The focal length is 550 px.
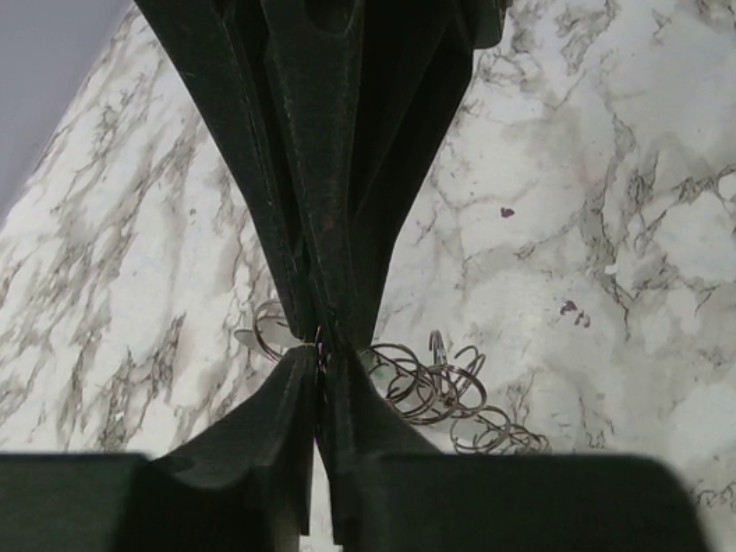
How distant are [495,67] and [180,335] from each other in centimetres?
32.0

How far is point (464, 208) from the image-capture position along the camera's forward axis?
1.238ft

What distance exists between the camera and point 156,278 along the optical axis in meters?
0.461

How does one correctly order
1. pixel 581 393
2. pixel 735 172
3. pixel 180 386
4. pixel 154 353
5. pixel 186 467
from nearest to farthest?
pixel 186 467
pixel 581 393
pixel 735 172
pixel 180 386
pixel 154 353

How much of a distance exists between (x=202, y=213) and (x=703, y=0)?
0.409 m

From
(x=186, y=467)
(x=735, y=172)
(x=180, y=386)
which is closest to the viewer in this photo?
(x=186, y=467)

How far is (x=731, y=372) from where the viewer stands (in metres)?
0.273

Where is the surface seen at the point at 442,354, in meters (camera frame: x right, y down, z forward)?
(0.045, 0.048, 0.333)

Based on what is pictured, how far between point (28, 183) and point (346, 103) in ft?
2.167

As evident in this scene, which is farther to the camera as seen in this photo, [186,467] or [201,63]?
[201,63]

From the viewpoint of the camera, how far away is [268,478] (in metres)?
0.076

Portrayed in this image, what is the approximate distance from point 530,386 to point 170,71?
52.9 cm

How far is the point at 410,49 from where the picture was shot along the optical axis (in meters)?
0.117

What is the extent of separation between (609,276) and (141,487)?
1.048ft

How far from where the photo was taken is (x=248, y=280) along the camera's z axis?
0.420 metres

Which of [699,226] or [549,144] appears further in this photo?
[549,144]

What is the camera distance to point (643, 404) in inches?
11.03

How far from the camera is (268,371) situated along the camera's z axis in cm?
37.3

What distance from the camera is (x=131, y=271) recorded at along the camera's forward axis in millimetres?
477

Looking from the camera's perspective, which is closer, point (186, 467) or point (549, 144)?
point (186, 467)

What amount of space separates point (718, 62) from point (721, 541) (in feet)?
0.948

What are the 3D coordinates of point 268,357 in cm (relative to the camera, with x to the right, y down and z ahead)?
(-6.9, 5.7, 37.5)

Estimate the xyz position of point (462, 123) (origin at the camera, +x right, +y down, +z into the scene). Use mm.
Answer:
(70, -114, 415)
